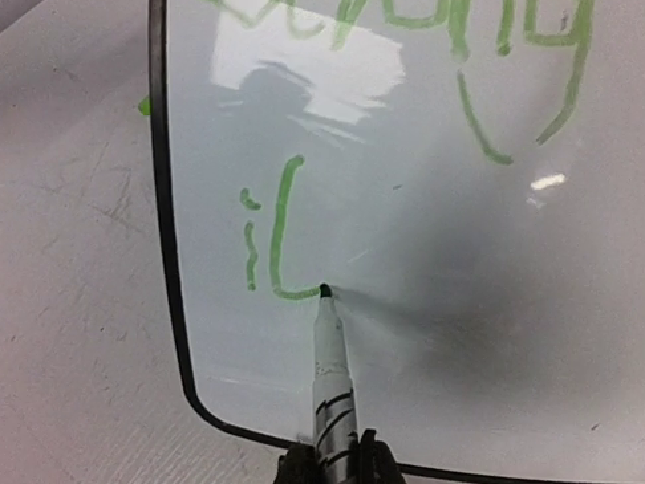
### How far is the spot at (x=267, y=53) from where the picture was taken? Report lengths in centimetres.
Roughly 11.3 cm

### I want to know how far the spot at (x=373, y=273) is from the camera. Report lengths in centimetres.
Roughly 13.4 cm

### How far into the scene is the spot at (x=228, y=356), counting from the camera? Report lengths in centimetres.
Roughly 16.2 cm

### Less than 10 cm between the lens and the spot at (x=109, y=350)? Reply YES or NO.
NO

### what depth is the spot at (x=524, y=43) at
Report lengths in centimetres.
Roughly 9.7 cm

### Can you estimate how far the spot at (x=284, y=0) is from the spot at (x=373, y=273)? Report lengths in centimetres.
Roughly 8.1 cm

